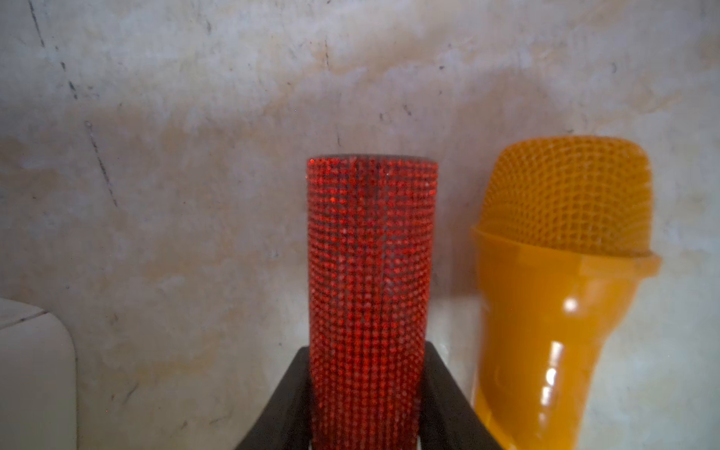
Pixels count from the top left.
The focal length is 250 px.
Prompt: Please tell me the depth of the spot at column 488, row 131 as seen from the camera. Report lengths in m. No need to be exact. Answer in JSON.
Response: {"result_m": 0.11}

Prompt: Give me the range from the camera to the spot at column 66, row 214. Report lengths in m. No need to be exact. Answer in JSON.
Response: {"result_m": 0.14}

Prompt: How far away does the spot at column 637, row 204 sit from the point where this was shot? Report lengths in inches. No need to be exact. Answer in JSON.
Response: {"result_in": 3}

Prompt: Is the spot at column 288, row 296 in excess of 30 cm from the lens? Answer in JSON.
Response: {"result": false}

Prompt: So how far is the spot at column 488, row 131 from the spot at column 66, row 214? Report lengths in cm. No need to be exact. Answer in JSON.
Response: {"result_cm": 22}

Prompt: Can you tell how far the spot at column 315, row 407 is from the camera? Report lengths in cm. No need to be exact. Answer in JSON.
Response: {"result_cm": 8}

